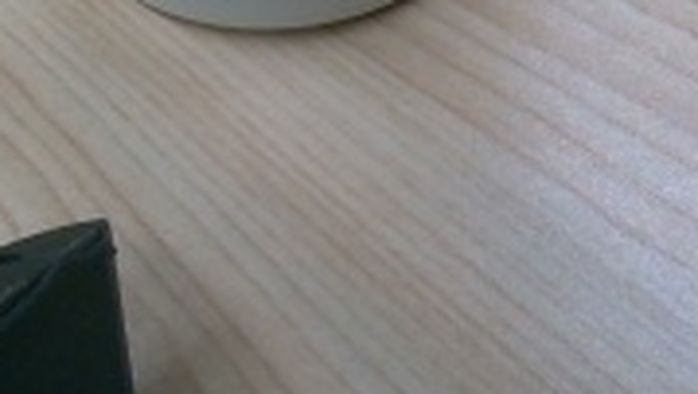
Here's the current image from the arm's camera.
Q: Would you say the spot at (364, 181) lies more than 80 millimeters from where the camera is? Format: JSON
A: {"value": true}
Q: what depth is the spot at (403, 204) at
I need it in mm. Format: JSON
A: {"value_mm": 108}
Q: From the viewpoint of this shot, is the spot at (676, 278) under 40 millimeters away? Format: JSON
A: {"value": false}
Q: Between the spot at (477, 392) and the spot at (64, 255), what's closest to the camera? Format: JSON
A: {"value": "spot at (64, 255)"}
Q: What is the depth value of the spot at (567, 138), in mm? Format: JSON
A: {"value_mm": 109}
